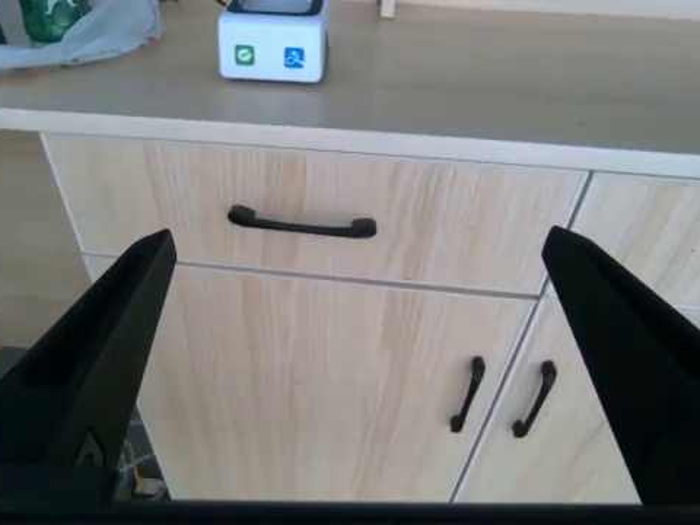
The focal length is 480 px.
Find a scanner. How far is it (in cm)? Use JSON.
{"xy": [274, 41], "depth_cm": 40.3}
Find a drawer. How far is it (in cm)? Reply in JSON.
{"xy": [301, 225], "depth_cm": 39.8}
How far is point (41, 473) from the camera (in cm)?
6.0
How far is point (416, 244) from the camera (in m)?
0.416
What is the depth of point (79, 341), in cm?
8.4
